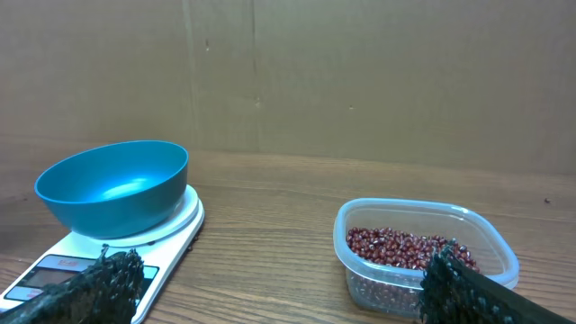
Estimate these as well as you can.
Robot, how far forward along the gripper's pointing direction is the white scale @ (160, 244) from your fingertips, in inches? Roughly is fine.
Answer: The white scale @ (160, 244) is 8 in ahead.
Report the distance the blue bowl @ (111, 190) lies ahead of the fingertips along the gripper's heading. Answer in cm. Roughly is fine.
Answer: Still 28 cm.
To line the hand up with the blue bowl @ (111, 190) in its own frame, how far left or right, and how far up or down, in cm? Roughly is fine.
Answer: The sideways and vertical offset from the gripper's axis to the blue bowl @ (111, 190) is 25 cm to the left and 14 cm down.
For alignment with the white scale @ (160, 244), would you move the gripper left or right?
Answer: Left for the white scale @ (160, 244).
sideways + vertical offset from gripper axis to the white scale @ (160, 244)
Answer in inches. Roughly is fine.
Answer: Move 6 in to the left and 6 in down.
